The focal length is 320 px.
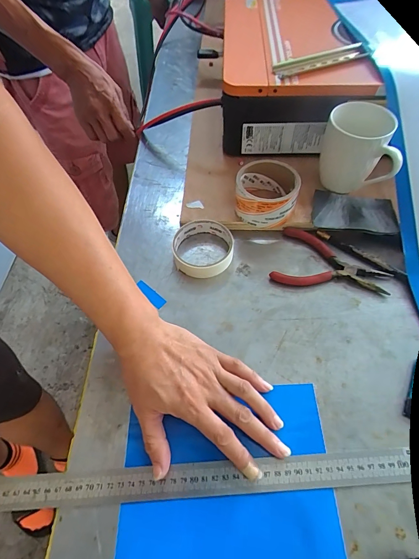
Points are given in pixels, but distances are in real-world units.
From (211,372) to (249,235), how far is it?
8.83 inches

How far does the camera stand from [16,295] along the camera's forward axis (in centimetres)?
128.2

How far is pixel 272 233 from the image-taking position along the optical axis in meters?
0.46

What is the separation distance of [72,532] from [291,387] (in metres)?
0.25

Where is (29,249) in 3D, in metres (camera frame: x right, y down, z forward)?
(-0.164, -0.027, 0.287)

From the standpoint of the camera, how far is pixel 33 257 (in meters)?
0.29

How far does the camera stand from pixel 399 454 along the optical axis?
30.6cm

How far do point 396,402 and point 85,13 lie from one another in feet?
2.87

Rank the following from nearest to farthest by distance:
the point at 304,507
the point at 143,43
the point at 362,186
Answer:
the point at 304,507, the point at 362,186, the point at 143,43

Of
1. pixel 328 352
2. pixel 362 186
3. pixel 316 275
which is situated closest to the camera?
pixel 328 352

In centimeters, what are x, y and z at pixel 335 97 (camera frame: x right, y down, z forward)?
(17.3, -25.0, 43.5)

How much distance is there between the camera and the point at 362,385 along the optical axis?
342 millimetres

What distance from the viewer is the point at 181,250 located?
45.0cm

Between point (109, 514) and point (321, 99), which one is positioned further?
point (321, 99)

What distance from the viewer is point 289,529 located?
281mm

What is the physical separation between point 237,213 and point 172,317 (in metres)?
0.18

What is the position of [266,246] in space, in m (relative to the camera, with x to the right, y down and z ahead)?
(0.082, -0.047, 0.454)

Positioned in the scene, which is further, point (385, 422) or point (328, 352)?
point (328, 352)

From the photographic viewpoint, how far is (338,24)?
520mm

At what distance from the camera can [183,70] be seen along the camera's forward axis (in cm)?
71.3

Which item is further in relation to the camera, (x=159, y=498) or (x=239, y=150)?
(x=239, y=150)

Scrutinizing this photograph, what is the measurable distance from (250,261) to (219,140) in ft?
0.73

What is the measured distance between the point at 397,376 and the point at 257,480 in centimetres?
18.6
